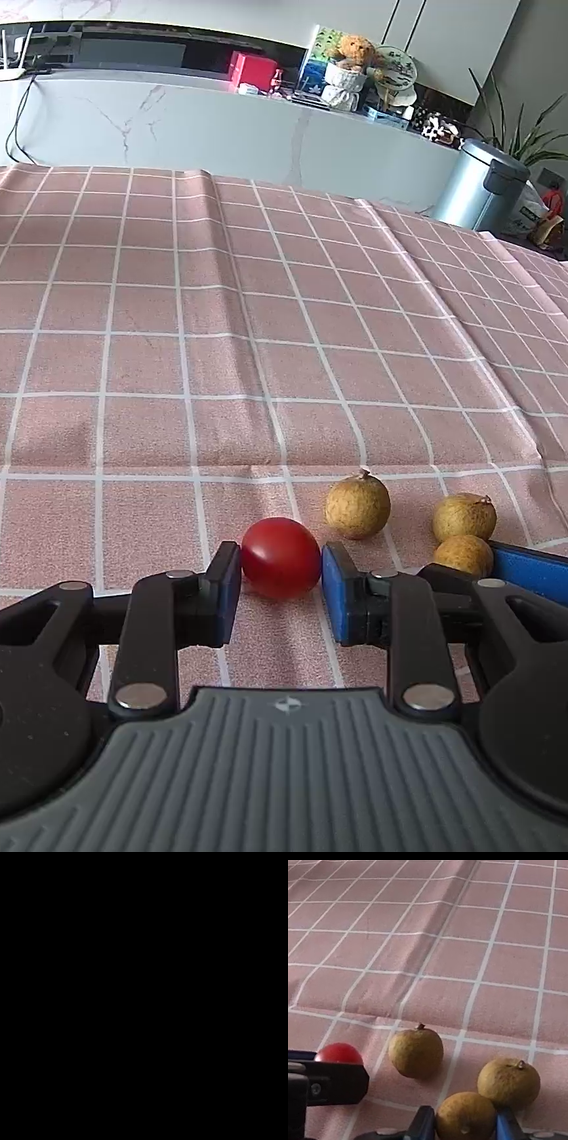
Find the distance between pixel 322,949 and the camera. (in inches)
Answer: From the viewpoint of this photo, pixel 322,949 is 11.5 in away.
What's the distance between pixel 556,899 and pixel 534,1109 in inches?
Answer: Pixel 556,899 and pixel 534,1109 are 8.0 in apart.
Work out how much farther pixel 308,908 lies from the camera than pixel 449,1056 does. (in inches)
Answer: With pixel 449,1056 set to zero depth, pixel 308,908 sits at 5.8 in.
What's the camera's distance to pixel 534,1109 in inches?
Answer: Looking through the camera, pixel 534,1109 is about 6.8 in away.
